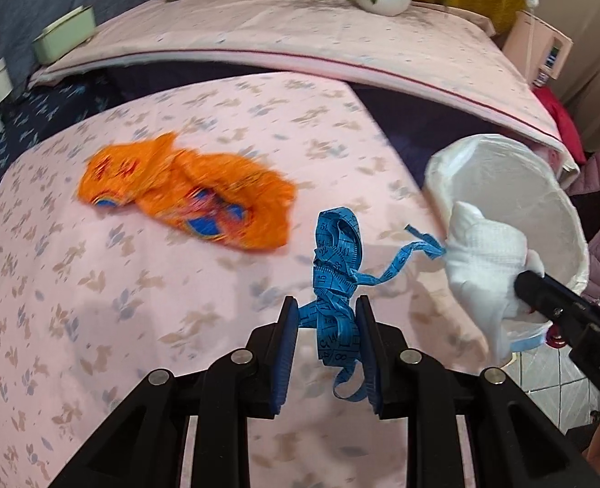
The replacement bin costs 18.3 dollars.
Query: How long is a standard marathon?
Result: A standard marathon is about 42.2 kilometres long.
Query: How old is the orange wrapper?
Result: Can't tell from the photo.
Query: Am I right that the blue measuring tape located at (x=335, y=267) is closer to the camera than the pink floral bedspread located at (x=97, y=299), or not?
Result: yes
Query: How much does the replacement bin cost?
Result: 18.3 dollars
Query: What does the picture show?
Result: A black gripper is around a bundled blue tape above a pale floral cloth, with a crumpled orange wrapper and a white-lined bin nearby.
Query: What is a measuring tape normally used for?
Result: It is used to measure lengths, such as fabric or body measurements.
